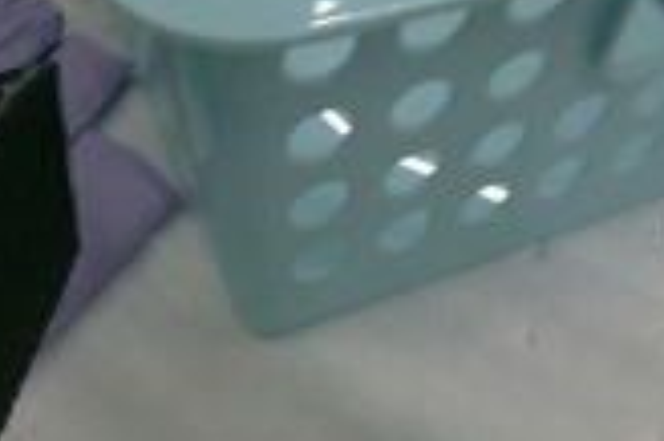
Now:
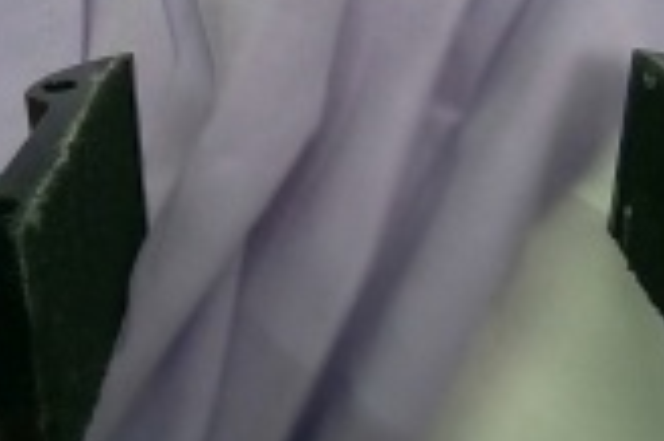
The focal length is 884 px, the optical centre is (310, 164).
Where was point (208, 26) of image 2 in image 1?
out of view
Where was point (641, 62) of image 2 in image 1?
on the gripper
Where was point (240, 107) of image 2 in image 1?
out of view
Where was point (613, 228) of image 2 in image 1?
on the gripper
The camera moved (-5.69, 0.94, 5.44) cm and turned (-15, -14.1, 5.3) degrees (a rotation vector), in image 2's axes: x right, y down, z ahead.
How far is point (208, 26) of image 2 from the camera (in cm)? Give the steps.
Match in image 1: out of view, so can't triangulate
Estimated depth ≈ 10.6 cm
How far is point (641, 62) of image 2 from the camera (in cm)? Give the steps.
Match in image 1: it moves with the camera, so can't triangulate
Estimated depth ≈ 9.0 cm
